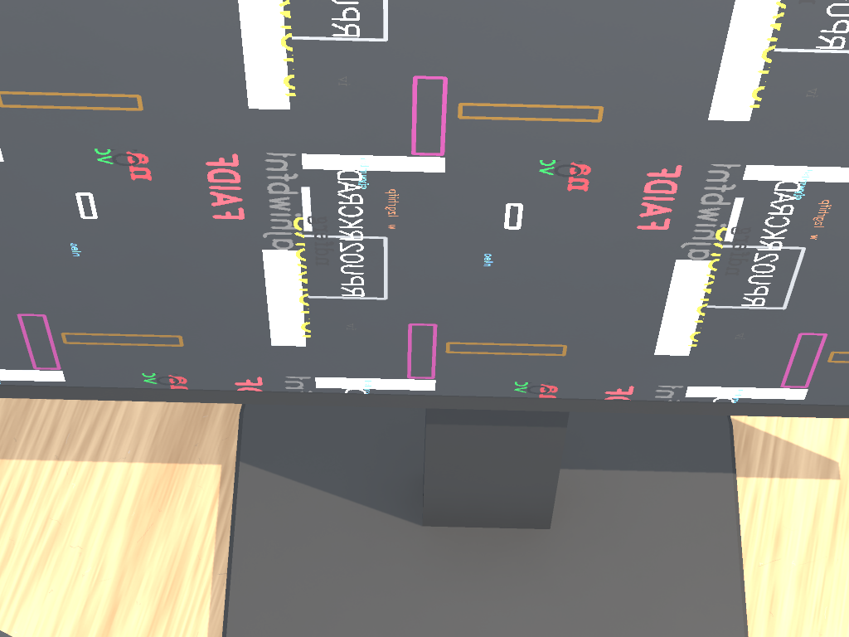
depth of the spot at pixel <244, 321> = 0.679 metres.
the spot at pixel <507, 623> to the spot at pixel <36, 270> depth separation = 0.161 metres.
depth reading for the spot at pixel <209, 412> = 0.878 metres.
the spot at pixel <507, 623> distance from the spot at pixel <383, 571> = 0.057 metres.
distance from the spot at pixel <209, 412> to the spot at pixel <244, 321> = 0.205 metres.
sensor-to-spot at pixel <383, 571> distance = 0.827 metres.
